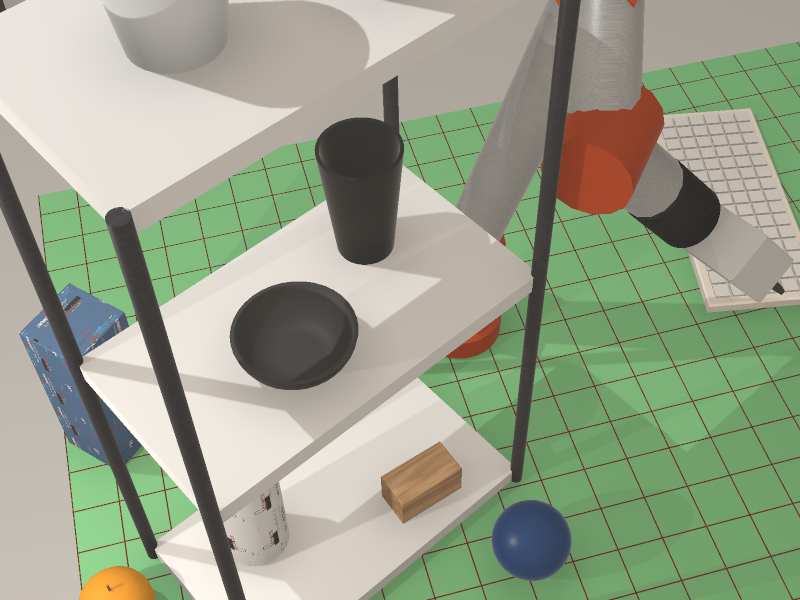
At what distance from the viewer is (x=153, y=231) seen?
54.52 inches

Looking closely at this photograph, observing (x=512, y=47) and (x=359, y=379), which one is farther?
(x=512, y=47)

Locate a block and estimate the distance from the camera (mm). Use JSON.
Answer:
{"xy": [421, 482], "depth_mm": 1109}

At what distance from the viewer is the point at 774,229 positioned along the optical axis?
4.413 ft

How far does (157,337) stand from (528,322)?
1.351 ft

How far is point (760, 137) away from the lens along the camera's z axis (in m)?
1.440

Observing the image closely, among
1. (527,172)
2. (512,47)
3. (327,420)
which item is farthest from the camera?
(512,47)

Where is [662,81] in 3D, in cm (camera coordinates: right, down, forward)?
(33.9, -28.2, 152.6)

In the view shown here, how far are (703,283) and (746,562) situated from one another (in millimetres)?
327

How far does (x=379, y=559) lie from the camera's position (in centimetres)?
110.4

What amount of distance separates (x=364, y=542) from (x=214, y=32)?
62.6cm

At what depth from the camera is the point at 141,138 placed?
23.28 inches

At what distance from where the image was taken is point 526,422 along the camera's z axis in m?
1.084

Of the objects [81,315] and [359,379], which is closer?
[359,379]

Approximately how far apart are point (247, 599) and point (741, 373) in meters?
0.561

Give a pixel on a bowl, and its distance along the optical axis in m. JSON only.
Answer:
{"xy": [294, 335], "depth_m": 0.885}

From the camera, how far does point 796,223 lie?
4.446 feet

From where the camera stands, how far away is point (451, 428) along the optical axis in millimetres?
1190

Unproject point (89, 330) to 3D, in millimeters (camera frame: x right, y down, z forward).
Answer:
(-279, 27, 1060)
